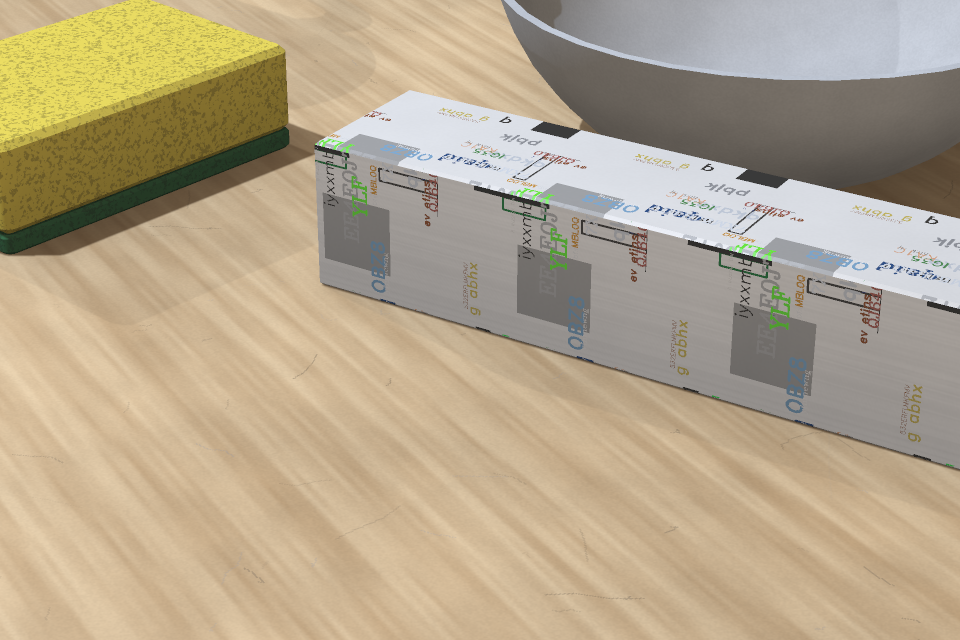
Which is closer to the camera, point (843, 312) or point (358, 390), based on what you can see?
point (843, 312)

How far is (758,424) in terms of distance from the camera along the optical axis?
51.6cm

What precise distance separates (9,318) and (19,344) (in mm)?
16

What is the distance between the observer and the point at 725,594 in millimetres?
453

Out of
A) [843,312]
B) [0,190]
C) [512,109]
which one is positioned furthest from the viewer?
[512,109]

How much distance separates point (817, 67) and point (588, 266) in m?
0.207

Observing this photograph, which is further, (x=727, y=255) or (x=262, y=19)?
(x=262, y=19)

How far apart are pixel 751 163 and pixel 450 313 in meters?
0.102

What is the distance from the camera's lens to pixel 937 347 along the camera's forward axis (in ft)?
1.597

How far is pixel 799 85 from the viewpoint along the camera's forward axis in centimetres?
57.0

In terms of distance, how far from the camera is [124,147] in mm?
617

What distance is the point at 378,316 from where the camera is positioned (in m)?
0.566

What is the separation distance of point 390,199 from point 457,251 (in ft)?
0.075

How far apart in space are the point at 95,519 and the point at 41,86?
187mm

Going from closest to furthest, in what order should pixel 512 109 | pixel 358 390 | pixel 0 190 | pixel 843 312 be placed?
1. pixel 843 312
2. pixel 358 390
3. pixel 0 190
4. pixel 512 109

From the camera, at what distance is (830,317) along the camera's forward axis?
0.499 m

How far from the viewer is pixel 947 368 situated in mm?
487

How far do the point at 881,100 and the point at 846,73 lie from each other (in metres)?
0.128

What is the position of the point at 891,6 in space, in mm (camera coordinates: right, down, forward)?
(135, -103, 705)

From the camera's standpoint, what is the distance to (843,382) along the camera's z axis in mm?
504

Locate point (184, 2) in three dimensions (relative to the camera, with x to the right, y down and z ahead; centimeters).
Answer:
(-10.9, -11.7, 78.9)

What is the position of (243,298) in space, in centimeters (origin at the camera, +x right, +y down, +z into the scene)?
(-6.4, -0.6, 57.6)
